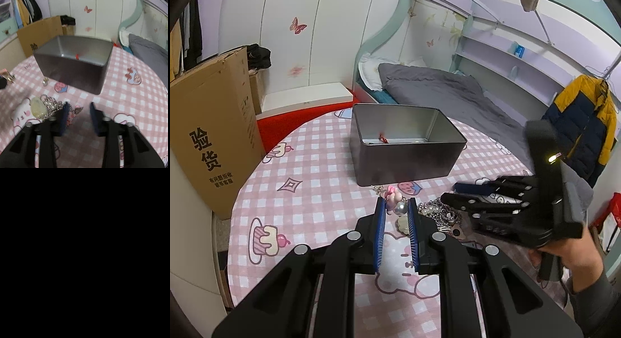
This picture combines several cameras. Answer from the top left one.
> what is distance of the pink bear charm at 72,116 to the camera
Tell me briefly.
Looks like 11.9 cm.
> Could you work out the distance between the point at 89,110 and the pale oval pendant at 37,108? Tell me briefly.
Straight line: 8.8 cm.
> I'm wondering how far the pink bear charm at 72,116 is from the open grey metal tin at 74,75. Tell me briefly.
Best guess: 6.6 cm.
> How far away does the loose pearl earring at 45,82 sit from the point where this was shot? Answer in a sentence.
I'd estimate 16.2 cm.
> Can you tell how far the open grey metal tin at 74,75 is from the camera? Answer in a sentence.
Its depth is about 12.5 cm.
